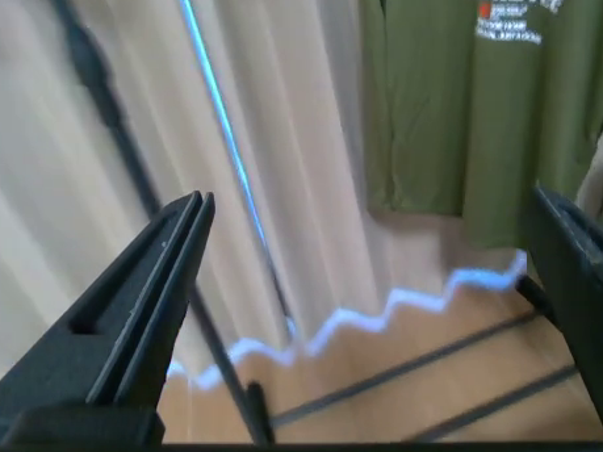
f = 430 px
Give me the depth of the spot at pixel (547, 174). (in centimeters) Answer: 55.6 centimeters
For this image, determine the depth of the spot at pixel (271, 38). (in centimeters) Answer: 61.6 centimeters
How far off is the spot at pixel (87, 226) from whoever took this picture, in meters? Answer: 0.709 meters
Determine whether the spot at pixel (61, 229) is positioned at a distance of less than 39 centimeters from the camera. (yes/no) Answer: no
